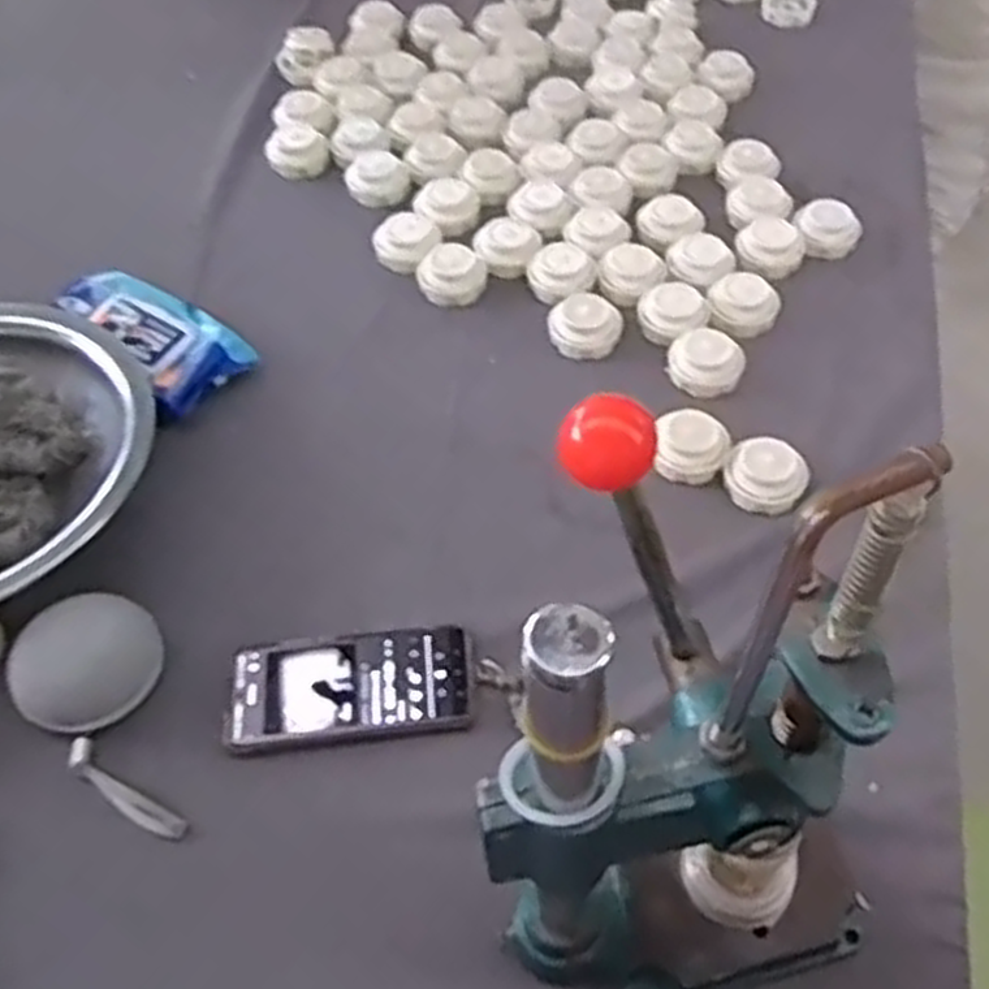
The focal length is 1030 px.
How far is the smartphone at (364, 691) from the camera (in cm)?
78.4
